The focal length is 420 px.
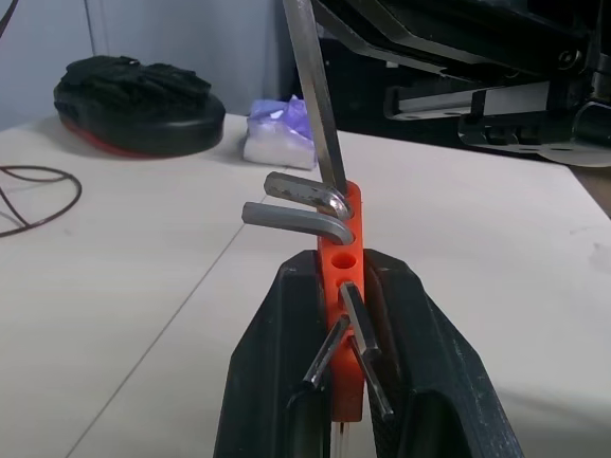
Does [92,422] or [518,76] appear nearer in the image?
[518,76]

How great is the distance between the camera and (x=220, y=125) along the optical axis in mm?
579

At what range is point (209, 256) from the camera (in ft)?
1.15

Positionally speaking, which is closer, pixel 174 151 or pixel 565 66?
pixel 565 66

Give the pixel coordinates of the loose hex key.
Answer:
[311, 91]

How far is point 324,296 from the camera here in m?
0.07

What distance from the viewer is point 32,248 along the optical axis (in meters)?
0.34

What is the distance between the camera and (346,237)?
0.262ft

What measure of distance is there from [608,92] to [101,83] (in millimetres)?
547

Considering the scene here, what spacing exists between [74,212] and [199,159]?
17.9 cm

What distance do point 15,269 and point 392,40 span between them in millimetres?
338

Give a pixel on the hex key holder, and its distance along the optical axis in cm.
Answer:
(335, 274), 7.7 cm

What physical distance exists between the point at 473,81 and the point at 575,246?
1.289ft

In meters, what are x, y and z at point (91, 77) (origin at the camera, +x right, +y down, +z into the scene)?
(-0.269, -0.191, 0.518)

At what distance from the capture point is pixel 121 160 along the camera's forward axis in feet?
1.66

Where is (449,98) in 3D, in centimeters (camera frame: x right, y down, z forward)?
(4.4, -4.0, 12.7)

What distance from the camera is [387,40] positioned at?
0.285 feet

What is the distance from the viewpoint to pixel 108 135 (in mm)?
495

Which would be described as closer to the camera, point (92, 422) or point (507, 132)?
point (507, 132)
